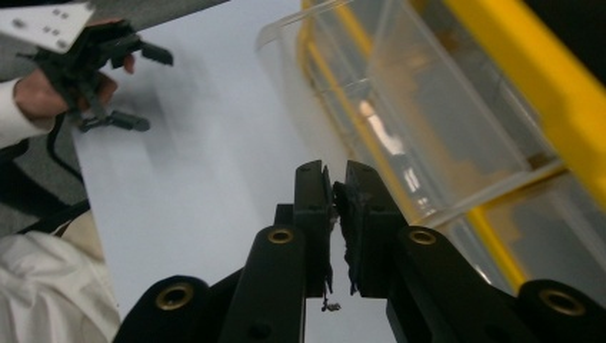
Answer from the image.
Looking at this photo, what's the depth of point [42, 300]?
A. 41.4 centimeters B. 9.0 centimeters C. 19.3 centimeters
A
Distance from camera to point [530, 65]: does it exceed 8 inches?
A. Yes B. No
B
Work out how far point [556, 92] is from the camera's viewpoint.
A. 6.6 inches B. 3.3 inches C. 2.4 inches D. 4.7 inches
D
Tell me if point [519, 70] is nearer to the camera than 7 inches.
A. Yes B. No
A
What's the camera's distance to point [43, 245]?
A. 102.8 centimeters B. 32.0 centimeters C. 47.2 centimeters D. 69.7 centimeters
C
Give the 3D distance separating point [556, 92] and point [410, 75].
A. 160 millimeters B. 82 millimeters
B
